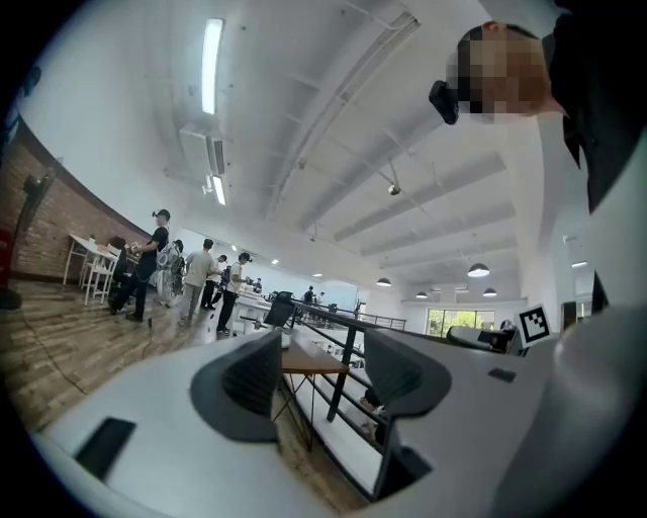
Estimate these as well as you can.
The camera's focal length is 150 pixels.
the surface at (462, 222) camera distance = 315 centimetres
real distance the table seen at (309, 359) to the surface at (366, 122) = 292 centimetres
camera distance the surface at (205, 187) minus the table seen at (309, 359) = 187 centimetres
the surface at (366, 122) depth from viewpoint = 182 centimetres
